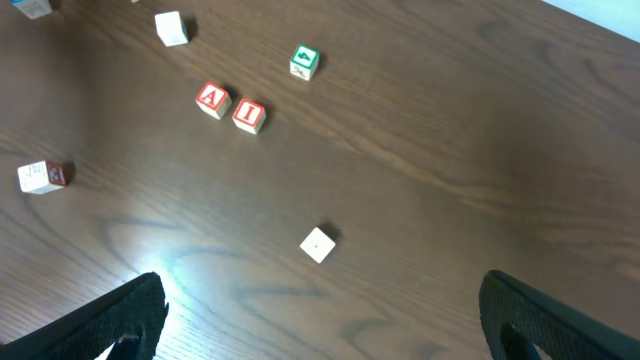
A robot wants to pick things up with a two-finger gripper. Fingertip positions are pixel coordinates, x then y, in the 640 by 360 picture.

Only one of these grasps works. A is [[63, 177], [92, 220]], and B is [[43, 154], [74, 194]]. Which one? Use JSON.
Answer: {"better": "B", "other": "finger_hits_object"}

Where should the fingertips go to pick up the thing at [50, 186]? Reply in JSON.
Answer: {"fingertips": [[44, 157], [57, 198]]}

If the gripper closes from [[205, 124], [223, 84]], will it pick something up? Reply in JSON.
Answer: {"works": true}

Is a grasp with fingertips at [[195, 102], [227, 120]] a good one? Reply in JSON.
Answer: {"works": true}

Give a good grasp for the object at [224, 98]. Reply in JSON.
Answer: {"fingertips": [[205, 121], [226, 88]]}

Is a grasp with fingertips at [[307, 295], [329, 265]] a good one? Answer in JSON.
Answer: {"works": false, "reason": "slips"}

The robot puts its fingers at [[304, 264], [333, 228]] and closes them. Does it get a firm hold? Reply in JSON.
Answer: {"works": true}

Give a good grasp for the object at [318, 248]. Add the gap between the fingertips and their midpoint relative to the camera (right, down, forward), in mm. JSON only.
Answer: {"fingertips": [[301, 230], [332, 258]], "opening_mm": 52, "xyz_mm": [0, 82, 402]}

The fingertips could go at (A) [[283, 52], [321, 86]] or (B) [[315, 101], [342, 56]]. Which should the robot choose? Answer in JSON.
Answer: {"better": "A", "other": "misses"}

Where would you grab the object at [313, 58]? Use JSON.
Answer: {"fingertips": [[287, 59], [322, 73]]}

